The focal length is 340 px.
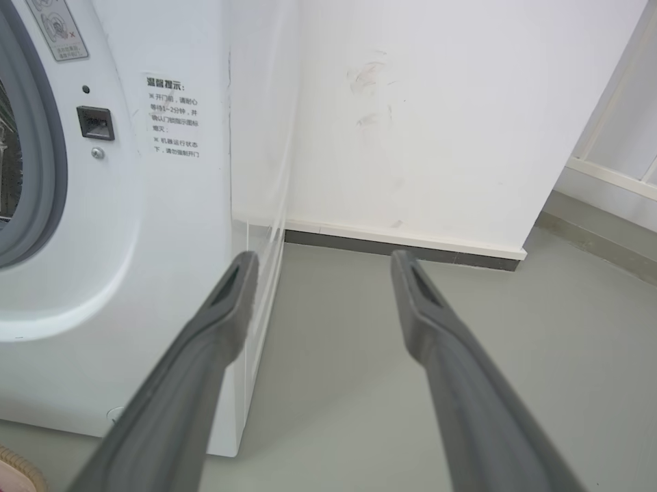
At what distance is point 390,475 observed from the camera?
0.51 meters

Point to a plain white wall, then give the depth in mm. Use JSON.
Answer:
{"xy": [430, 103], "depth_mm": 767}

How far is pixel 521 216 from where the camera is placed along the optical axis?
0.91 m

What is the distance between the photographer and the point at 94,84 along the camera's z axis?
216mm

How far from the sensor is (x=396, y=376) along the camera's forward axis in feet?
2.16

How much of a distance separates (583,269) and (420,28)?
898 millimetres

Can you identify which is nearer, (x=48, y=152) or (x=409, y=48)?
(x=48, y=152)

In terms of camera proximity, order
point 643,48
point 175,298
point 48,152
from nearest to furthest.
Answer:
point 48,152, point 175,298, point 643,48

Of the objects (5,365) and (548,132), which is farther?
(548,132)

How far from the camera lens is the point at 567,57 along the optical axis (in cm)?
70.5

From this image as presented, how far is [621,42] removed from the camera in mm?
688

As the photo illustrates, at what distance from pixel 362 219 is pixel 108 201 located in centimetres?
72.4

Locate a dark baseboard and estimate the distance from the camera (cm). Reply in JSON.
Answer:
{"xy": [451, 257], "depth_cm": 98.1}

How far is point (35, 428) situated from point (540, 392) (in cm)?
87.5

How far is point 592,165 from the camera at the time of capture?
4.196 feet

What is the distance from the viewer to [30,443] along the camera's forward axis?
456 mm

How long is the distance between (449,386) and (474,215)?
92.3 cm

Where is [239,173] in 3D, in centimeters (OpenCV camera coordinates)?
(-6.9, -5.8, 26.3)

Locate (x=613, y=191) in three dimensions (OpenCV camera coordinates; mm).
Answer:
(1089, -208, 1280)
